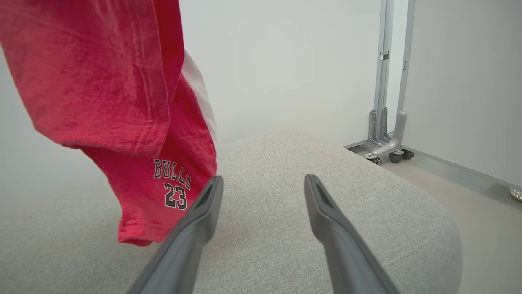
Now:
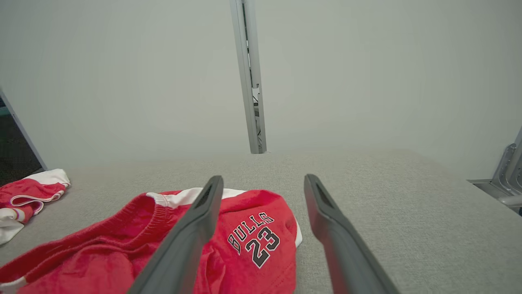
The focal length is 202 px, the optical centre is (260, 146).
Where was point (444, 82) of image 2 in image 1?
[313, 74]
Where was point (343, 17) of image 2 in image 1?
[224, 32]
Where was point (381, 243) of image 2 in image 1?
[255, 188]
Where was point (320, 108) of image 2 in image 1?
[226, 109]
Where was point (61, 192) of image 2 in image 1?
out of view
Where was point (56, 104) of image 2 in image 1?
out of view
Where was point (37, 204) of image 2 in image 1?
out of view
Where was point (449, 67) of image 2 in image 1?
[313, 62]
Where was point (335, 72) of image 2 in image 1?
[229, 77]
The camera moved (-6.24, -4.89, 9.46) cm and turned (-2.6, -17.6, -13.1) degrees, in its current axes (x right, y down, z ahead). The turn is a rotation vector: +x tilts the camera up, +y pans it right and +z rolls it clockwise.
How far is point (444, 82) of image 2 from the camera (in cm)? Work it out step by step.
In image 1: (313, 74)
Lens distortion: too large to triangulate
Depth by eye ≈ 65.0 cm
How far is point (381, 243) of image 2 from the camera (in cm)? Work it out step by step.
In image 1: (255, 188)
Lens distortion: small
Without the rotation = (255, 188) rotated by (2.6, 17.6, 13.1) degrees = (309, 185)
Parallax in x = 309 - 381 = -72 px
Pixels from centre = 309 - 260 = 49 px
Depth = (focal length * move right - pixels from centre * move ahead) / parallax = (202 * (-6.24) - 49 * 9.46) / (-72) = (-1260.48 - 463.54) / (-72) = -1724.02 / (-72) = 23.9 cm
